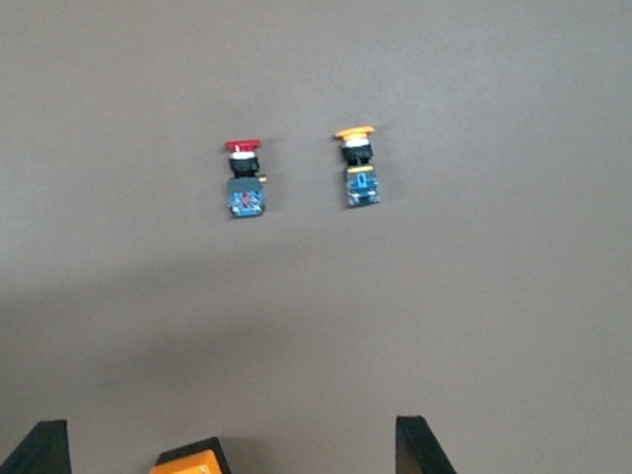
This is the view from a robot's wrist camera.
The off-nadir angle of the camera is 7 deg.
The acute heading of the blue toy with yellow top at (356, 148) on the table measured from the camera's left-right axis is 84 deg.
